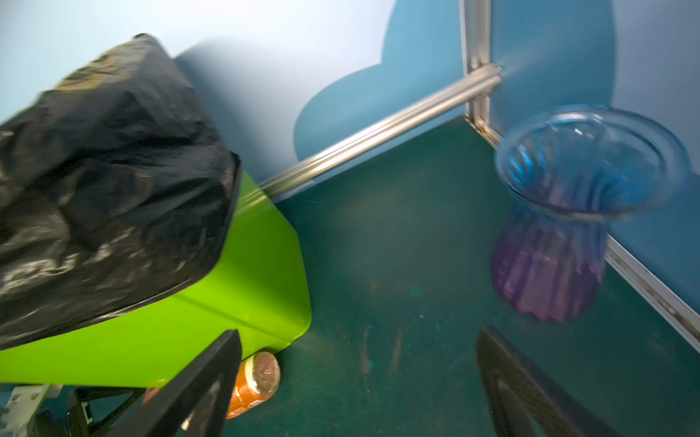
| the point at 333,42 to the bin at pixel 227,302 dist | 0.414 meters |
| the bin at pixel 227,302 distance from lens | 0.279 meters |
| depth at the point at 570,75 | 0.324 meters |
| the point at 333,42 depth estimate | 0.432 meters |
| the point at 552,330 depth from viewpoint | 0.289 meters |
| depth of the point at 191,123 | 0.272 meters |
